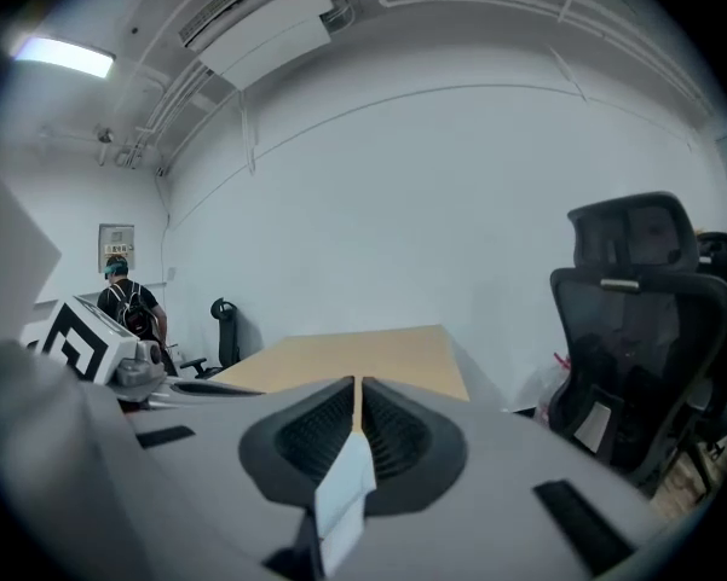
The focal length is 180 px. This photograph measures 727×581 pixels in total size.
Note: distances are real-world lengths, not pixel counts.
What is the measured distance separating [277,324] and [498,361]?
1.397 m

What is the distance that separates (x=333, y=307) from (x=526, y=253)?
3.560 ft

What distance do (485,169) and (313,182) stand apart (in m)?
0.957

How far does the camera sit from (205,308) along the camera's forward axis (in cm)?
145.9

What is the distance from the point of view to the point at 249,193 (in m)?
1.123

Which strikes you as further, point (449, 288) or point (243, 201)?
point (243, 201)

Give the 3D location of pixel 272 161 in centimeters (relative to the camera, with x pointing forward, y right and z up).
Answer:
(103.9, -63.6, 91.0)

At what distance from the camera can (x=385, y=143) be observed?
2.748 ft

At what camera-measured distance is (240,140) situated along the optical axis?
1091 mm

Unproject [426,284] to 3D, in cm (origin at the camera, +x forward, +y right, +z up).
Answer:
(89.7, 31.8, 3.0)

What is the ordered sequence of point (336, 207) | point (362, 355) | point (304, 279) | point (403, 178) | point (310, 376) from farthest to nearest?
1. point (304, 279)
2. point (336, 207)
3. point (403, 178)
4. point (362, 355)
5. point (310, 376)

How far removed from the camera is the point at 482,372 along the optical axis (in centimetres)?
87.0

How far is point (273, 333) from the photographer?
1.222 metres

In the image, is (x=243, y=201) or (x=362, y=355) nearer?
(x=362, y=355)

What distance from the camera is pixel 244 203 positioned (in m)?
1.148

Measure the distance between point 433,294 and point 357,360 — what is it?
0.499 metres

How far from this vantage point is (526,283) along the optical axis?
2.460 ft

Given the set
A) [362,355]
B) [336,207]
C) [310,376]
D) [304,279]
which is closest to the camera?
[310,376]

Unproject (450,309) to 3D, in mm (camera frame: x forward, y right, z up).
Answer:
(880, 443, -100)

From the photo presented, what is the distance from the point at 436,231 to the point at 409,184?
0.923 feet

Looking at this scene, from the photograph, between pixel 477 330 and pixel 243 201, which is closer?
pixel 477 330

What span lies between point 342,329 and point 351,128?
1212 millimetres

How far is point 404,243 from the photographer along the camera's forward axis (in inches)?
35.30
